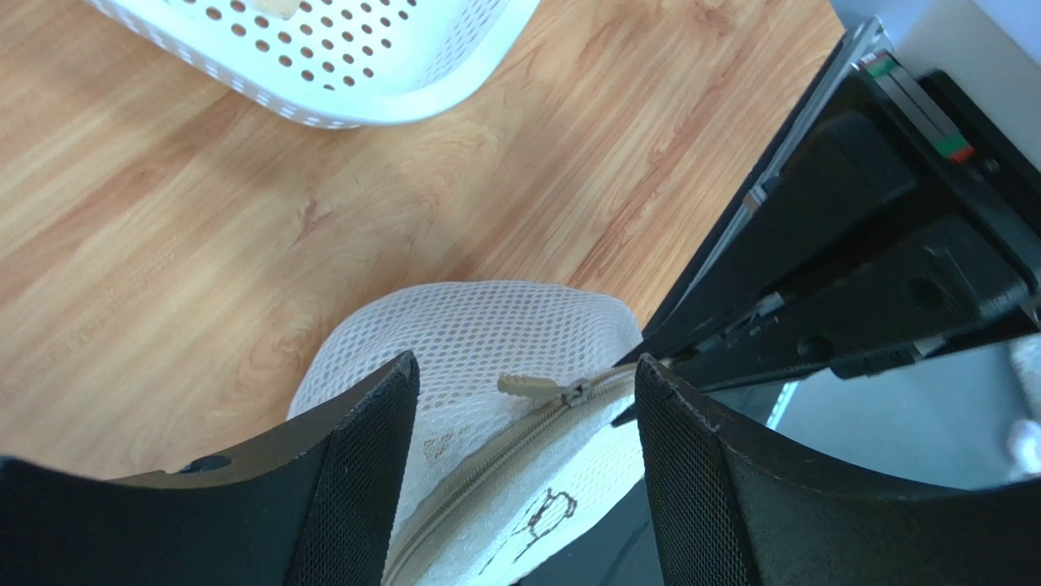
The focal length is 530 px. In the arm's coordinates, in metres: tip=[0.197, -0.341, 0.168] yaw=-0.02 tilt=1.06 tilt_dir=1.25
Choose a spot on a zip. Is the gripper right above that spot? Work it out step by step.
Zip: pixel (565, 397)
Going straight down, the gripper lands at: (440, 362)
Error right in the picture: about 0.034 m
Error up in the picture: about -0.012 m
Picture right, in the arm's axes = (cos(yaw), sin(yaw)) = (cos(-0.02), sin(-0.02)) = (1.000, -0.020)
Picture up, in the arm's axes = (-sin(yaw), cos(yaw)) = (0.020, 1.000)
Move = error right * picture right + error up * picture up = 0.034 * (1.000, -0.020) + (-0.012) * (0.020, 1.000) = (0.034, -0.013) m
Target = tip + move = (0.197, -0.341) + (0.034, -0.013) = (0.231, -0.354) m
Length of the move = sqrt(0.034^2 + (-0.013)^2) = 0.036 m
Lined up (within 0.02 m)? 0.036 >= 0.02, so no
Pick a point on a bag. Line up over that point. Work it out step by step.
Bag: pixel (522, 469)
Going straight down, the gripper lands at: (440, 362)
Error right in the picture: about 0.023 m
Error up in the picture: about -0.039 m
Picture right, in the arm's axes = (cos(yaw), sin(yaw)) = (cos(-0.02), sin(-0.02)) = (1.000, -0.020)
Picture up, in the arm's axes = (-sin(yaw), cos(yaw)) = (0.020, 1.000)
Move = error right * picture right + error up * picture up = 0.023 * (1.000, -0.020) + (-0.039) * (0.020, 1.000) = (0.022, -0.039) m
Target = tip + move = (0.197, -0.341) + (0.022, -0.039) = (0.219, -0.380) m
Length of the move = sqrt(0.022^2 + (-0.039)^2) = 0.045 m
Already lined up (within 0.02 m)? 0.045 >= 0.02, so no
